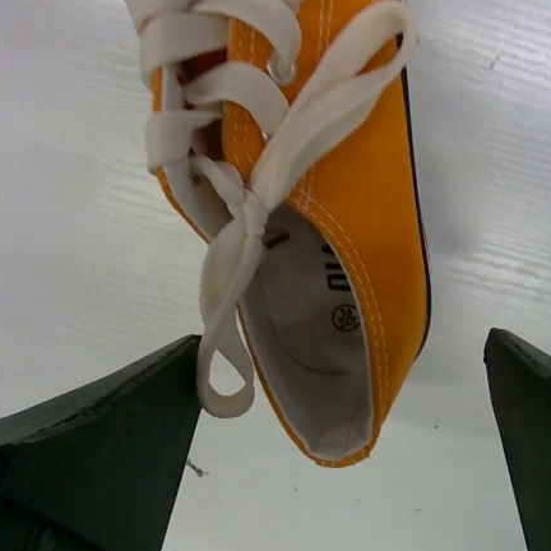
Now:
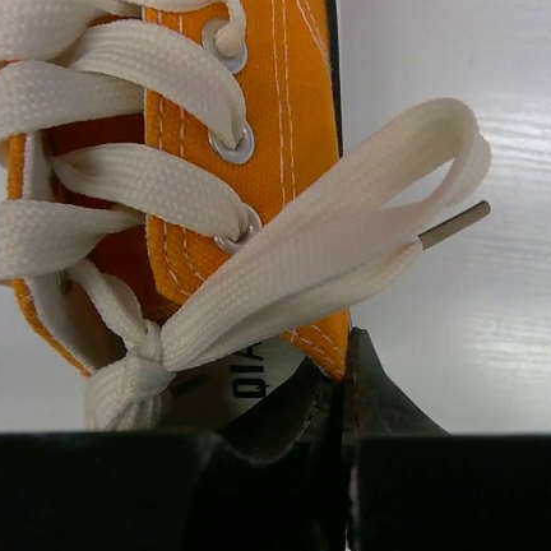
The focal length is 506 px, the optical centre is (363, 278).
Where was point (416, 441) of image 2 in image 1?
on the gripper
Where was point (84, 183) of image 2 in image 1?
moved
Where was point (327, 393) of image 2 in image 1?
on the gripper
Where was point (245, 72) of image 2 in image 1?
moved
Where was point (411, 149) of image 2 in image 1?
moved
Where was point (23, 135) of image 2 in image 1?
moved
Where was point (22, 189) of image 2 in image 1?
moved
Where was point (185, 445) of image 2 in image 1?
on the gripper
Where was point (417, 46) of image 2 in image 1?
out of view
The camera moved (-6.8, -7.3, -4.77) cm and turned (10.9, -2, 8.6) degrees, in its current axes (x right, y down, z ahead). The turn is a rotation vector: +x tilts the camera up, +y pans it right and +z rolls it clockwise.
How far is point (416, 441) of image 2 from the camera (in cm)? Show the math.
Match in image 1: it moves with the camera, so can't triangulate
Depth by eye ≈ 3.4 cm
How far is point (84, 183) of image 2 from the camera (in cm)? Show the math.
Match in image 1: it moved, so can't triangulate
Depth by eye ≈ 10.5 cm
